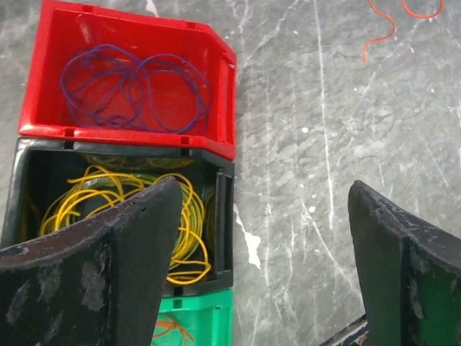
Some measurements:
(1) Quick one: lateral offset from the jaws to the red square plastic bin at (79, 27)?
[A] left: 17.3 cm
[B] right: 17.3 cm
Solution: [A] left: 17.3 cm
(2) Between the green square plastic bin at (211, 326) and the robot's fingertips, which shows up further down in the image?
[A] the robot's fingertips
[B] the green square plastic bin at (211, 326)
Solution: [B] the green square plastic bin at (211, 326)
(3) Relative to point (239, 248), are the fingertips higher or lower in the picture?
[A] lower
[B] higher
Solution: [B] higher
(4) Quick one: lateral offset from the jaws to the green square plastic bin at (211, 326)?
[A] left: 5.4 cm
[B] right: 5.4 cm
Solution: [A] left: 5.4 cm
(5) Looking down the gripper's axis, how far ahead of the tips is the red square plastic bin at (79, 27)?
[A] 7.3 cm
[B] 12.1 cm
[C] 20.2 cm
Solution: [C] 20.2 cm
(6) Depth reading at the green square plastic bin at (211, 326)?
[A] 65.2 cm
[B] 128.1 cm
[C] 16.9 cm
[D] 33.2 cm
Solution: [D] 33.2 cm
